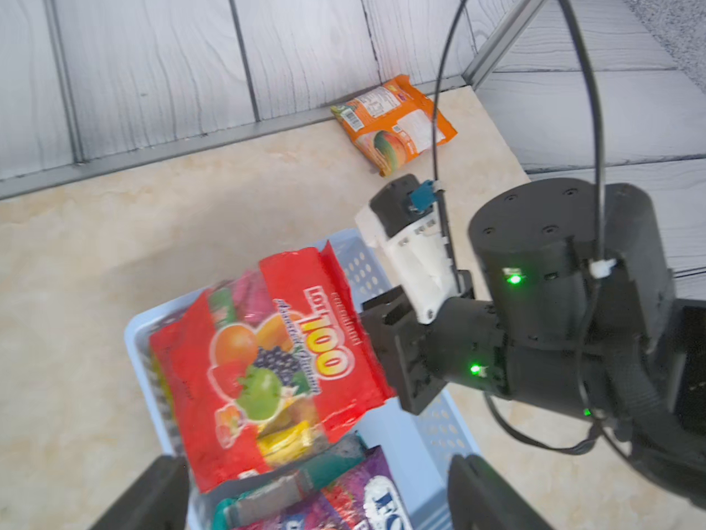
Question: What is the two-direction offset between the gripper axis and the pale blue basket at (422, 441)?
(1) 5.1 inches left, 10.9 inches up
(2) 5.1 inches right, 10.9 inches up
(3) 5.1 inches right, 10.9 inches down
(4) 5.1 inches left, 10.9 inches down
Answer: 3

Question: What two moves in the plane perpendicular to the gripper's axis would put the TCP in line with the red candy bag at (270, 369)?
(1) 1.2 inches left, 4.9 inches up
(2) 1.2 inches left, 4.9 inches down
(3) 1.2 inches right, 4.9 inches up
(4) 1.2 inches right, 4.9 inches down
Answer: 2

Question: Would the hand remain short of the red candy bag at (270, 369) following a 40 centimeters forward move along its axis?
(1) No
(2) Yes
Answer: 1

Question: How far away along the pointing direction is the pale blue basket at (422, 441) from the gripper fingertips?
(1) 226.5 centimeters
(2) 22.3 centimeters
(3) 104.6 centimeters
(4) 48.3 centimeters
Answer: 2

